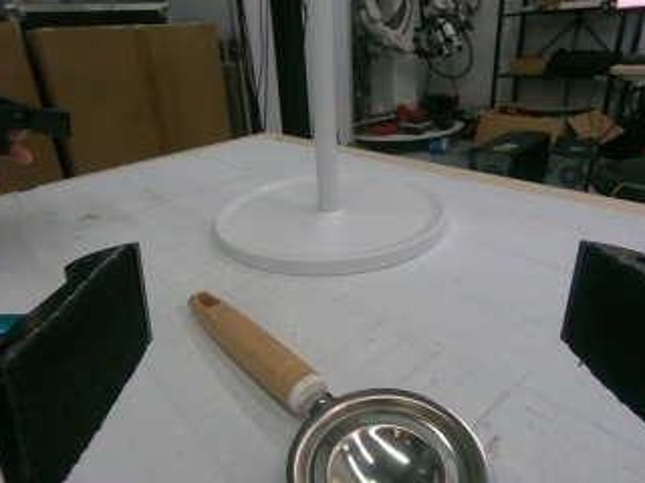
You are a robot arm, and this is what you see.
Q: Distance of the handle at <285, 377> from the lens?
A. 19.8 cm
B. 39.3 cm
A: A
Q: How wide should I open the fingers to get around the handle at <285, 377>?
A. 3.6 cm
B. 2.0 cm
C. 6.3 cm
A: B
